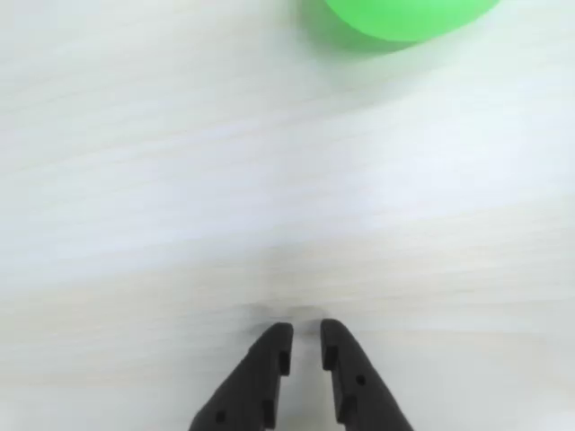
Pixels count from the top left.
Input: Check which of point (523, 104) and point (31, 276) is farther from the camera.
Output: Point (31, 276)
